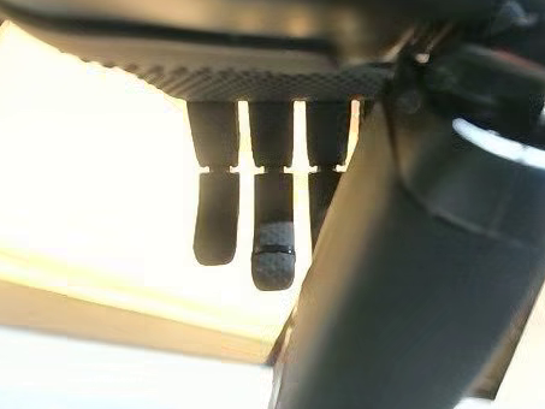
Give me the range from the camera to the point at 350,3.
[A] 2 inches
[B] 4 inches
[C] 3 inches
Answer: A
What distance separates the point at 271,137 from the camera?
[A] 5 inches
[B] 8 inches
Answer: A
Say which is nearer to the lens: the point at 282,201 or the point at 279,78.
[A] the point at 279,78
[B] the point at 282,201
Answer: A
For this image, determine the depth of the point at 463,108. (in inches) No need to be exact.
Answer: 2 inches
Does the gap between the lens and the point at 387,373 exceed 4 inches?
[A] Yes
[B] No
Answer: B
